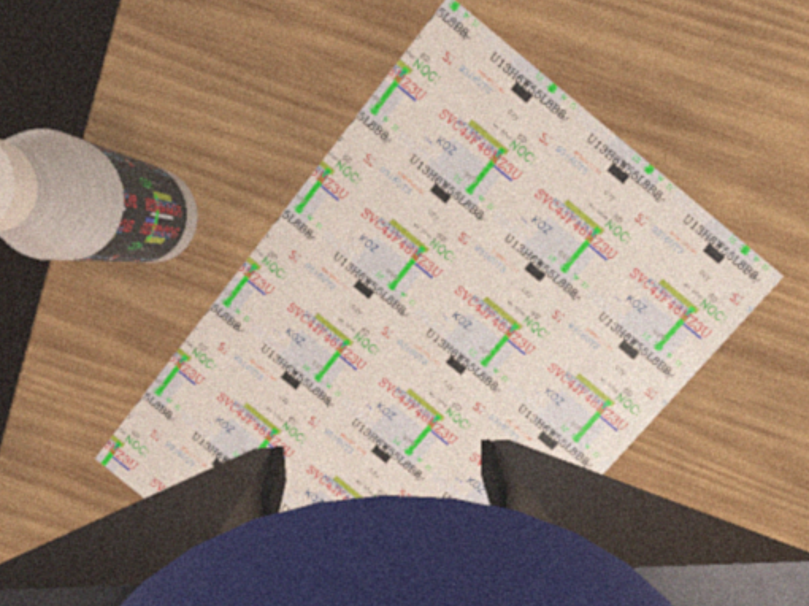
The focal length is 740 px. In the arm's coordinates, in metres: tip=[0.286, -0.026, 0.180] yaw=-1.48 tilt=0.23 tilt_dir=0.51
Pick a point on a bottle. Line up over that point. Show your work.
Bottle: pixel (61, 197)
Where the gripper would land: (422, 342)
Offset right in the image ≈ -0.121 m
Offset up in the image ≈ 0.065 m
Image right, in the arm's axes = (cos(yaw), sin(yaw)) = (cos(-1.48), sin(-1.48)) = (0.091, -0.996)
Image up, in the arm's axes = (-sin(yaw), cos(yaw)) = (0.996, 0.091)
Move = offset right * image right + offset up * image up = -0.121 * (0.091, -0.996) + 0.065 * (0.996, 0.091) = (0.054, 0.126) m
Goal = tip + move = (0.286, -0.026) + (0.054, 0.126) = (0.340, 0.100) m
Length of the move = sqrt(0.054^2 + 0.126^2) = 0.137 m
Lined up to begin with (within 0.02 m)? 0.137 >= 0.02, so no
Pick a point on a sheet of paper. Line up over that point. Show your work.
Sheet of paper: pixel (451, 295)
Where the gripper would land: (422, 342)
Offset right in the image ≈ 0.015 m
Offset up in the image ≈ 0.023 m
Image right, in the arm's axes = (cos(yaw), sin(yaw)) = (cos(-1.48), sin(-1.48)) = (0.091, -0.996)
Image up, in the arm's axes = (-sin(yaw), cos(yaw)) = (0.996, 0.091)
Move = offset right * image right + offset up * image up = 0.015 * (0.091, -0.996) + 0.023 * (0.996, 0.091) = (0.024, -0.013) m
Goal = tip + move = (0.286, -0.026) + (0.024, -0.013) = (0.310, -0.039) m
Length of the move = sqrt(0.024^2 + (-0.013)^2) = 0.027 m
Lined up to begin with (within 0.02 m)? 0.027 >= 0.02, so no
